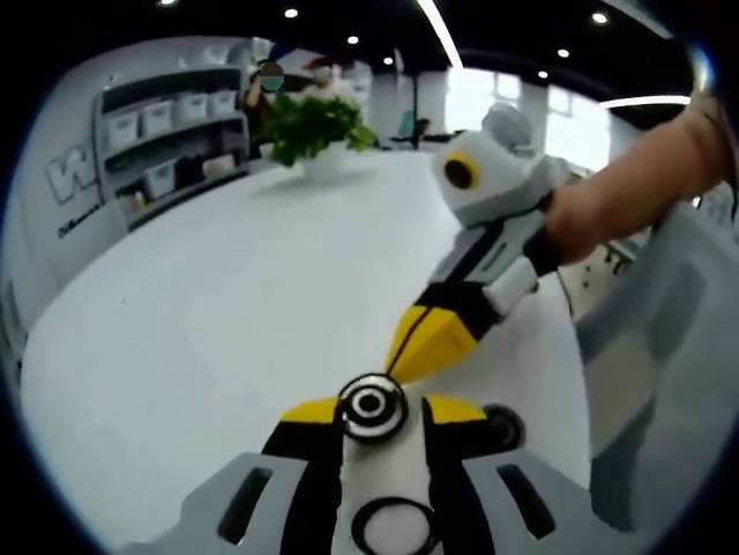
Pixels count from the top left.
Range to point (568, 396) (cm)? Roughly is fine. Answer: 14 cm or so.
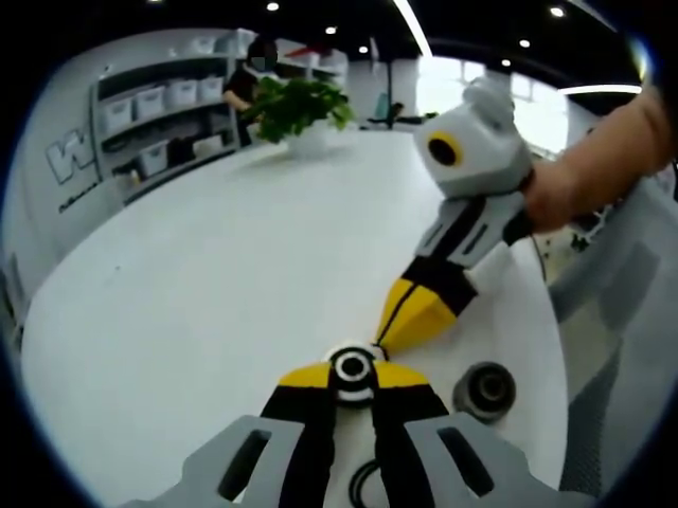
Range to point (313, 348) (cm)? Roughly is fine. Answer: 15 cm or so.
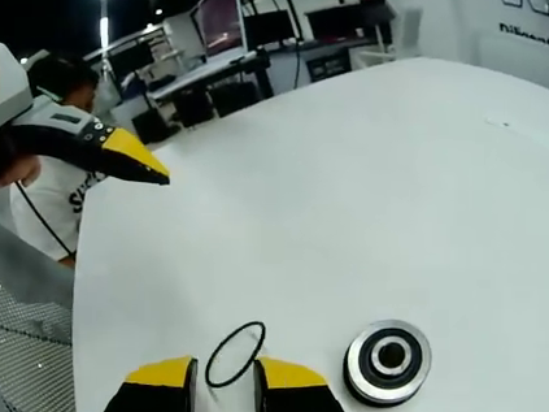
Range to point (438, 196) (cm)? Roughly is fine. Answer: 21 cm or so.
